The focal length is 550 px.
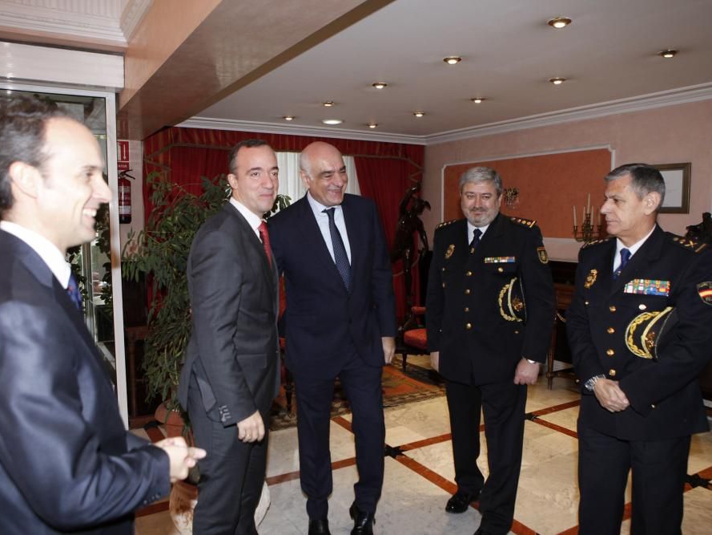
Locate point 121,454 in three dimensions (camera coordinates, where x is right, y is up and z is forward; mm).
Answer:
(-447, -355, 1038)

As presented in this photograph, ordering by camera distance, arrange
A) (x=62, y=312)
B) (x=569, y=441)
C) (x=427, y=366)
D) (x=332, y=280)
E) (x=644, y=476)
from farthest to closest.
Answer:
(x=427, y=366) > (x=569, y=441) > (x=332, y=280) > (x=644, y=476) > (x=62, y=312)

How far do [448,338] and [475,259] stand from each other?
408 mm

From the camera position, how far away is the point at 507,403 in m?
2.49

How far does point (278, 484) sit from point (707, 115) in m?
4.57

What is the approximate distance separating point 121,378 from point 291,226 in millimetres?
2120

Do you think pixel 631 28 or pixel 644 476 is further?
pixel 631 28

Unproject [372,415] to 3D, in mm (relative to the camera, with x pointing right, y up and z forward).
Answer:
(75, -665, 2487)

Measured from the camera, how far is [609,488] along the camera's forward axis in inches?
80.4

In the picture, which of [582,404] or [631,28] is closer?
[582,404]

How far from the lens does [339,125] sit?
6.73 metres

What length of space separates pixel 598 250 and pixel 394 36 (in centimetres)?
182

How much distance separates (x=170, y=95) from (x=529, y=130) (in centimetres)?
436

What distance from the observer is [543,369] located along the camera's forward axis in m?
5.70

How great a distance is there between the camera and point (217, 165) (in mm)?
6495

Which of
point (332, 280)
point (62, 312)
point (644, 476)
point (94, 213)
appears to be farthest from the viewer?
point (332, 280)

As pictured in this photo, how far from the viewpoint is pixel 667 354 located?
6.19ft

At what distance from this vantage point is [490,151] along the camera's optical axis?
6935 millimetres

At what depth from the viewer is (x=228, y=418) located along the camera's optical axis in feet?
5.93

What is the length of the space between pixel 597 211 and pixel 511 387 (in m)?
3.90

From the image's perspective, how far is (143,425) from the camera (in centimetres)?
430

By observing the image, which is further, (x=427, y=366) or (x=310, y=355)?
(x=427, y=366)

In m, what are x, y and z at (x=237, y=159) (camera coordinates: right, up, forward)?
(-0.45, 0.41, 2.06)
